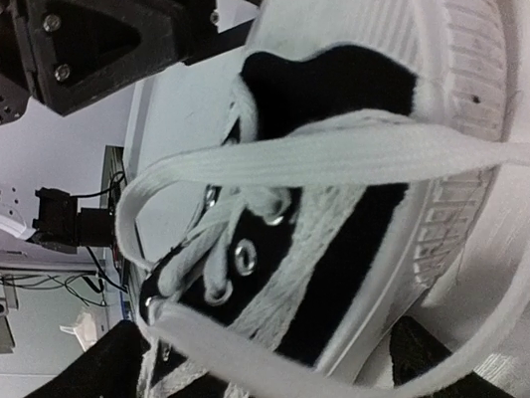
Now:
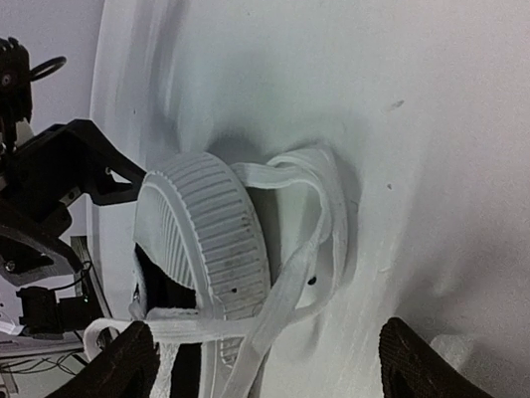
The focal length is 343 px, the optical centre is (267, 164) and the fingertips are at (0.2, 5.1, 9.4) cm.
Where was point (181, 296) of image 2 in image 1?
[381, 92]
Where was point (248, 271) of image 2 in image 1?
[493, 77]
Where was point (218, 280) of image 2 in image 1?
[463, 66]
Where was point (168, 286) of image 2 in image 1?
[338, 87]
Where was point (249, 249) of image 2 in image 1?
[495, 41]
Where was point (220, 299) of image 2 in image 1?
[458, 107]
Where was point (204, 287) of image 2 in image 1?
[439, 71]
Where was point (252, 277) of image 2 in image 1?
[494, 90]
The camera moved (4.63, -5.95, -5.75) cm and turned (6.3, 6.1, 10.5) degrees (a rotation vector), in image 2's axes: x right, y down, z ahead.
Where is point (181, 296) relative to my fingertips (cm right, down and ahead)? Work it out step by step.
Match in image 1: (381, 92)
Lens distortion: large, but it has little effect on this depth
Corrected for the turn = (381, 92) rotated by (-6.3, -6.1, -10.5) degrees = (329, 117)
Parallax in y = 117 − 296 = -179 px
Pixels from centre = 117 − 164 = -47 px
Depth = (focal length × move down − pixels from centre × move ahead) / parallax = (343 × (-5.95) − (-47) × (-5.75)) / (-179) = (-2040.85 − 270.25) / (-179) = -2311.1 / (-179) = 12.9 cm
Right of the camera ≈ -3.5 cm
Down from the camera ≈ 5.3 cm
Offset = (right, down, depth) − fingertips = (-3.5, 5.3, 12.9) − (0.2, 5.1, 9.4) = (-3.7, 0.2, 3.5) cm
Between the fingers? no
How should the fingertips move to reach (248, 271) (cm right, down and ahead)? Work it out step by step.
Match in image 1: (493, 77)
Lens distortion: too large to triangulate
Estimated depth ≈ 12.7 cm
Right of the camera = (x − centre x) × depth / focal length = (248 − 267) × 12.7 / 343 = -0.7 cm
Down from the camera = (y − centre y) × depth / focal length = (271 − 164) × 12.7 / 343 = 4.0 cm
Offset = (right, down, depth) − fingertips = (-0.7, 4.0, 12.7) − (0.2, 5.1, 9.4) = (-0.9, -1.1, 3.3) cm
Between the fingers? no
